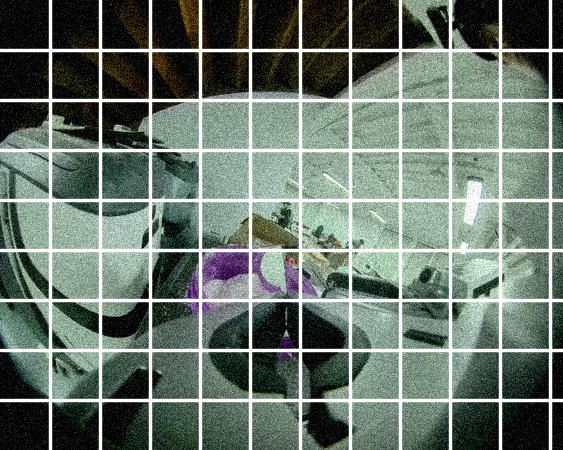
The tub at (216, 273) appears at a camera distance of 7.7 inches.
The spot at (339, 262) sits 147.9 inches from the camera.
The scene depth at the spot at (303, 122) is 49.1 inches.
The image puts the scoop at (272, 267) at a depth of 5.6 inches.
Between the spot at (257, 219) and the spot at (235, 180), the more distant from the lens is the spot at (235, 180).
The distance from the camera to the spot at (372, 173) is 95.3 inches.
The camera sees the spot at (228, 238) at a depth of 47.2 inches.
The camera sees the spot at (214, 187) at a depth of 47.1 inches.
